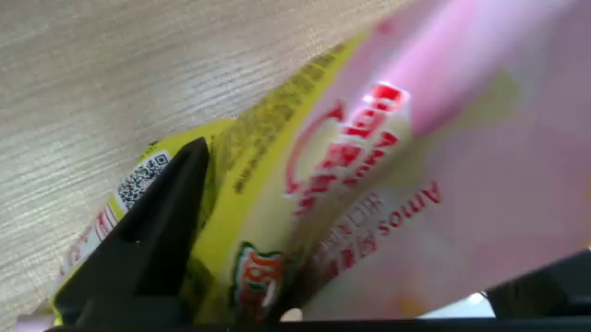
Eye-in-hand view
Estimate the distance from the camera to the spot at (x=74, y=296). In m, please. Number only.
0.063
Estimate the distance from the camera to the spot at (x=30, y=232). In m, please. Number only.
0.177
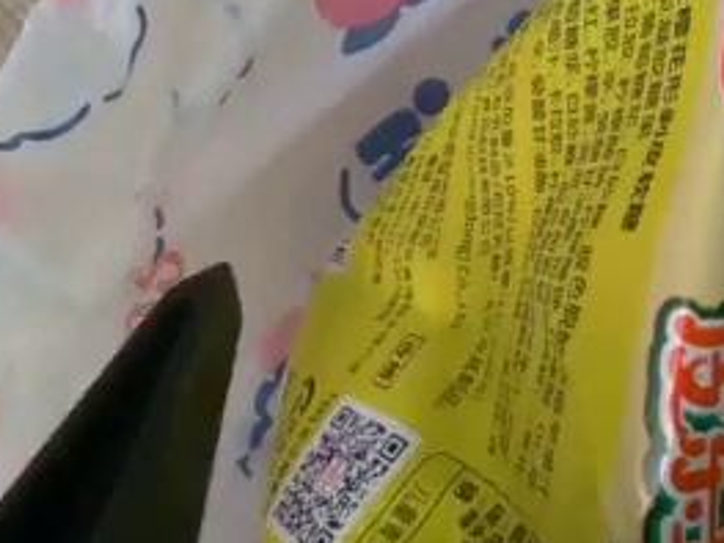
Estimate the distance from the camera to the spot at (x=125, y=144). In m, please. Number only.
0.176
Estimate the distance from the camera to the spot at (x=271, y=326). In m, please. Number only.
0.214
